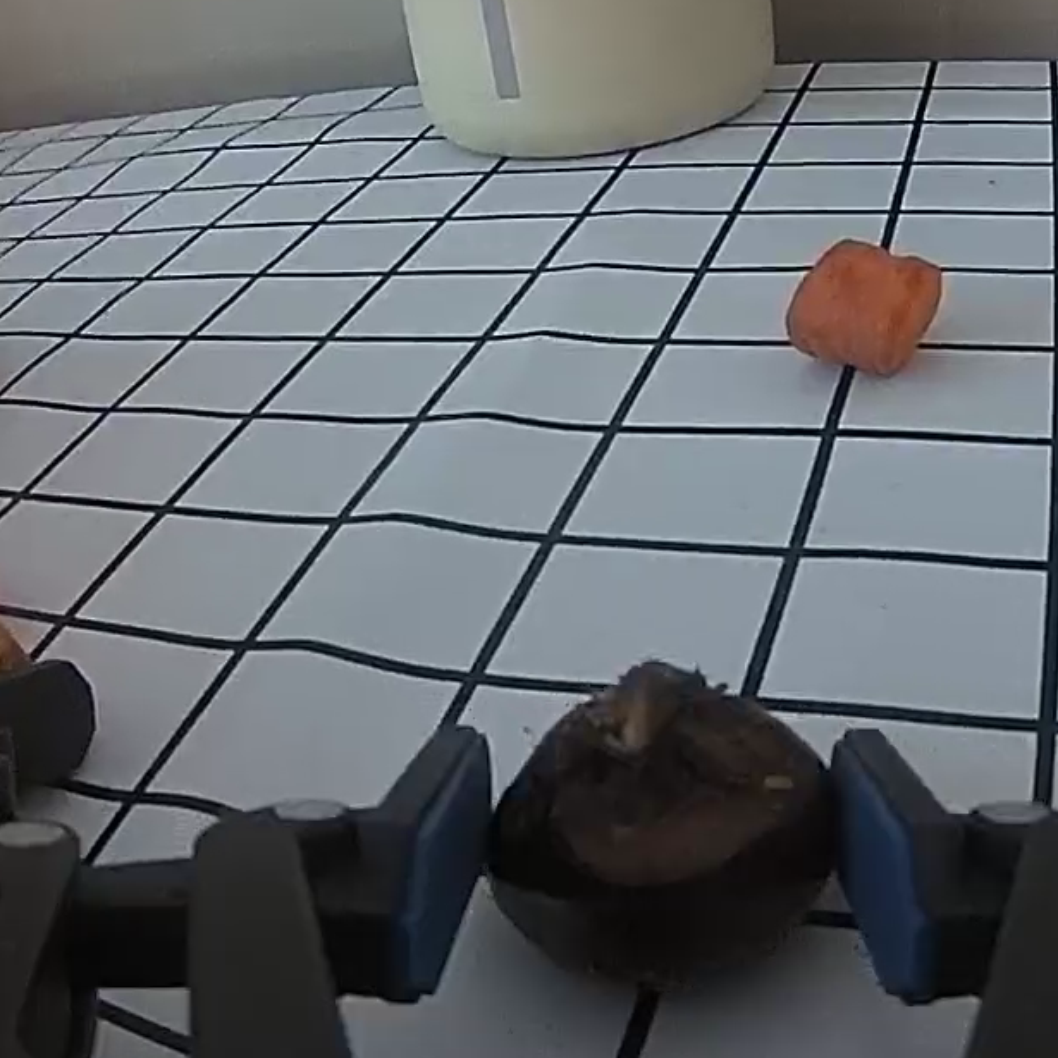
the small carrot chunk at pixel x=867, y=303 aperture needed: 3.0cm
